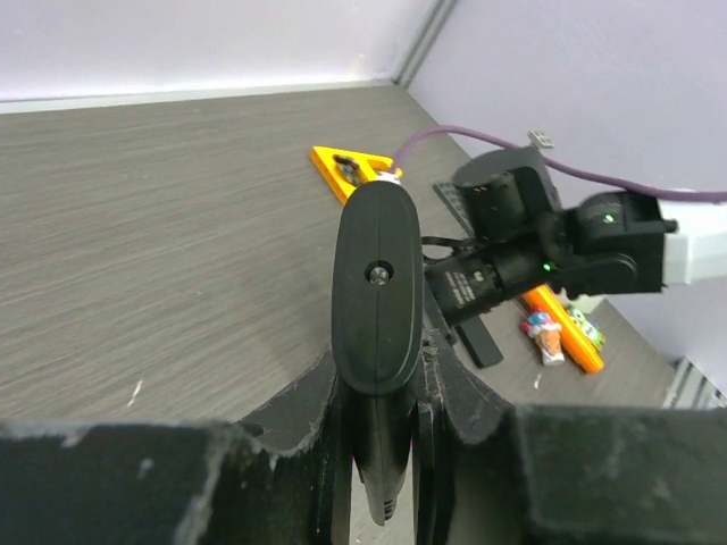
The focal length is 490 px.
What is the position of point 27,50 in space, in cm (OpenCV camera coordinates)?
(-34.1, -22.7, 52.3)

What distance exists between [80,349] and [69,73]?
0.34 m

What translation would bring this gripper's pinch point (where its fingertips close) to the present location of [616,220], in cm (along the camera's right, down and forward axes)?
(18.1, -5.7, 20.3)

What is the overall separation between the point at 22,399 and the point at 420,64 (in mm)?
837

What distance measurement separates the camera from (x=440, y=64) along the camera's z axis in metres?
0.92

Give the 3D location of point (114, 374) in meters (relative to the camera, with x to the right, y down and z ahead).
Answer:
(-0.198, 0.081, 0.405)

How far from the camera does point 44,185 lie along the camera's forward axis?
485 mm

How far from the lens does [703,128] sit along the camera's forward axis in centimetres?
66.3

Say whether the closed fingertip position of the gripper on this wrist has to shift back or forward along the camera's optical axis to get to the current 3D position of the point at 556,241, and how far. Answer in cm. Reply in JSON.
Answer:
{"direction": "forward", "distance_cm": 22.1}

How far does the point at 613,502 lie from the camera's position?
30mm

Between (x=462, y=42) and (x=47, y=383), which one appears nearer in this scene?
(x=47, y=383)

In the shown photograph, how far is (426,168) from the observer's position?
2.608ft

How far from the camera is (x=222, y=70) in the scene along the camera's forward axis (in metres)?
0.69

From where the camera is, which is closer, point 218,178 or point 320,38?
point 218,178

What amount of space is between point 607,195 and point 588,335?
1.180 feet

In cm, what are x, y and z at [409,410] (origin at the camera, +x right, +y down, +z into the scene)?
(0.8, 2.5, 8.8)

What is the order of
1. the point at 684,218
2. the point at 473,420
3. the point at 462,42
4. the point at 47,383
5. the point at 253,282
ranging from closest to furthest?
the point at 473,420 < the point at 684,218 < the point at 47,383 < the point at 253,282 < the point at 462,42

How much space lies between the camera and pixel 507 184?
0.35 metres

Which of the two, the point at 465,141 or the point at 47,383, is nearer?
the point at 47,383

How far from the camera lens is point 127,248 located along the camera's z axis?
480mm

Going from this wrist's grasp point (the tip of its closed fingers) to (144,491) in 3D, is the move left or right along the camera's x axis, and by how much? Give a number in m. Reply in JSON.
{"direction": "left", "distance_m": 0.022}

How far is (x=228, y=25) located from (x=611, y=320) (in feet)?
2.31

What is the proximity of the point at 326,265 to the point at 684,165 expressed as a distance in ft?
1.82

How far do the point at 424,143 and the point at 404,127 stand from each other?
0.04 m

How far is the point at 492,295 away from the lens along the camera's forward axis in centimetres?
39.9

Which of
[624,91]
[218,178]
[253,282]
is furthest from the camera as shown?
[624,91]

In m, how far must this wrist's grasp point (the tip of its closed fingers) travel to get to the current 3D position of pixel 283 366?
0.34
